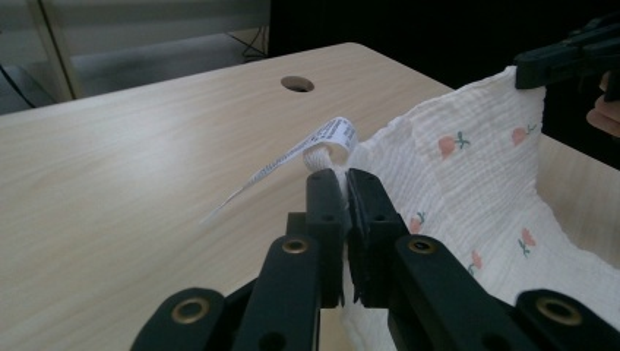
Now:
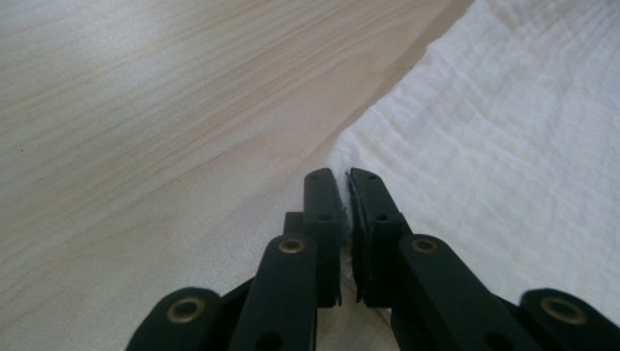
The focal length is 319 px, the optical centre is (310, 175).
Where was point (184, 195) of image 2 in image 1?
out of view
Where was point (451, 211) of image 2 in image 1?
out of view
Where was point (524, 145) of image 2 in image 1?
out of view
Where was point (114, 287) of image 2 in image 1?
out of view
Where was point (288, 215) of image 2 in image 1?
on the gripper
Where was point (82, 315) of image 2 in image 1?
out of view
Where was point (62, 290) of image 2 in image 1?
out of view
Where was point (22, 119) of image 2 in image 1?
out of view
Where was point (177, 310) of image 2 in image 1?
on the gripper
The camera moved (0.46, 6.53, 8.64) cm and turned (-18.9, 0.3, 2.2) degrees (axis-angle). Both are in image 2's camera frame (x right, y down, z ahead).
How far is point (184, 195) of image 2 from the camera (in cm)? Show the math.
Match in image 1: out of view, so can't triangulate
Estimated depth ≈ 11.0 cm
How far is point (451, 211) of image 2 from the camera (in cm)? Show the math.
Match in image 1: out of view, so can't triangulate
Estimated depth ≈ 10.4 cm
